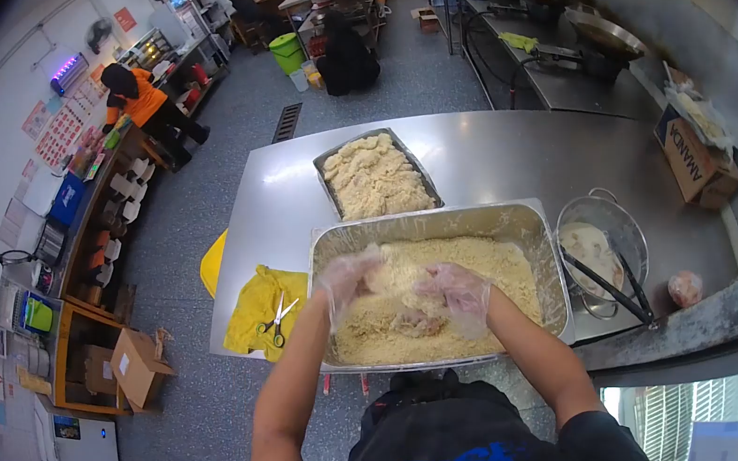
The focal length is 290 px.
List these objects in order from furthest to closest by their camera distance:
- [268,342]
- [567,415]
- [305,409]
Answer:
[268,342] → [305,409] → [567,415]

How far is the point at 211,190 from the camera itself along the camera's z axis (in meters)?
2.27

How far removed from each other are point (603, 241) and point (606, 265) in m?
0.07

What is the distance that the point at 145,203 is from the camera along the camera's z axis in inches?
89.63

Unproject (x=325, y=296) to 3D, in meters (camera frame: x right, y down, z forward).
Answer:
(-0.066, 0.100, 0.432)

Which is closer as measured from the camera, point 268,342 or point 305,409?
point 305,409

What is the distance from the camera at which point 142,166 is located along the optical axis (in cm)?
226.8

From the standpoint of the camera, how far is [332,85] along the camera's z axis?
2.34 m

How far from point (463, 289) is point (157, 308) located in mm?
2409

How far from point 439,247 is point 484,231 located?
118mm

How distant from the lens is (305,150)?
1078 millimetres

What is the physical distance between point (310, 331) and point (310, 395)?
0.10 metres

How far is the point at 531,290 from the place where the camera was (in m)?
0.59

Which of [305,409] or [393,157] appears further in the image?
[393,157]

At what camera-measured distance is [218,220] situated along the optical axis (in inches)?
84.62

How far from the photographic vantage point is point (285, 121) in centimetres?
242.9

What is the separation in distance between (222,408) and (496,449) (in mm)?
1877

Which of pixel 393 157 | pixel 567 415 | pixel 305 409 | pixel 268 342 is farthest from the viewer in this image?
pixel 393 157

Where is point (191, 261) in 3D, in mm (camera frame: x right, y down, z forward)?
(-1437, 219, 2009)

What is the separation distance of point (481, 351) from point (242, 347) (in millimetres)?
623

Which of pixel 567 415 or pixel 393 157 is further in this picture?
pixel 393 157

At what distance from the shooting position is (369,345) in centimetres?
60.2

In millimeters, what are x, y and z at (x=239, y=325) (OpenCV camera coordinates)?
(-374, 268, 740)
